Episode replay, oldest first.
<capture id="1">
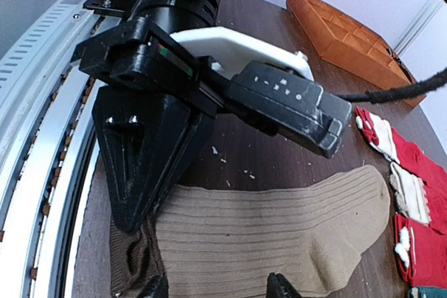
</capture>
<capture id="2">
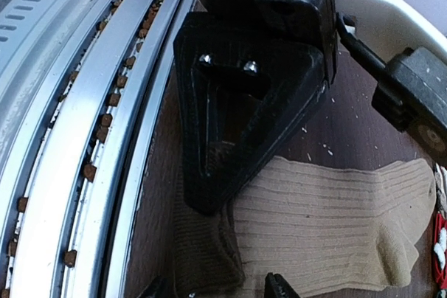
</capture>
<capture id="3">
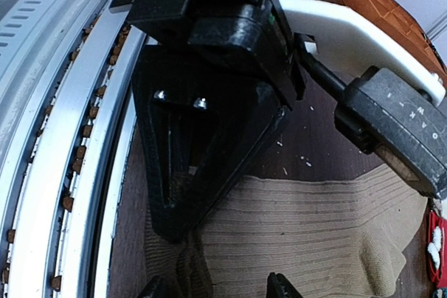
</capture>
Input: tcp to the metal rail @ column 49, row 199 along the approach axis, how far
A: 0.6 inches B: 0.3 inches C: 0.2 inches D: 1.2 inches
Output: D: 1.2 inches
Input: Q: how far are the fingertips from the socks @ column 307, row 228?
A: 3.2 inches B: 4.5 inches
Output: A: 3.2 inches
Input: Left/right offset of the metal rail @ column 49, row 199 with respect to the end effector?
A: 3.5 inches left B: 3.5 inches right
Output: A: 3.5 inches left
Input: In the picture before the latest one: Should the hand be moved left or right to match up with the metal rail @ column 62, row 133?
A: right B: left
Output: B: left
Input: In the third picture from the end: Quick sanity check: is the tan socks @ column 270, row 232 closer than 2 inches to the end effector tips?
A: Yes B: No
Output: B: No
